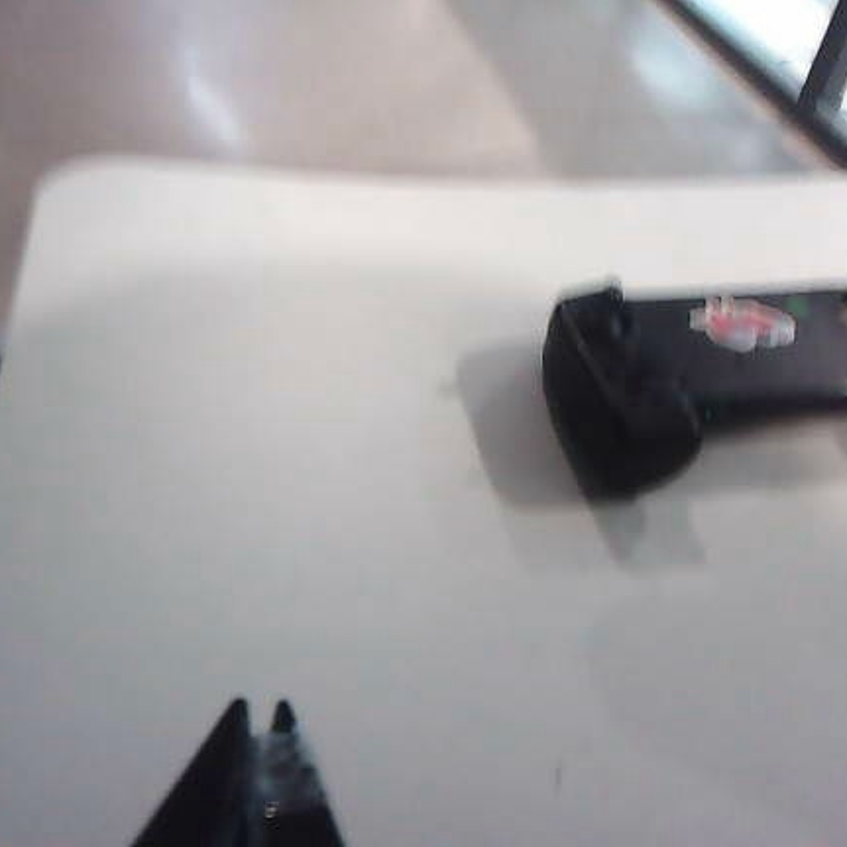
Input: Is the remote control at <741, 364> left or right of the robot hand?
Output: right
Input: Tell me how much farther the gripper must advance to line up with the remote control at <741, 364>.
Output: 0.31 metres
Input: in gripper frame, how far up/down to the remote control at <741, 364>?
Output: 0.12 metres down
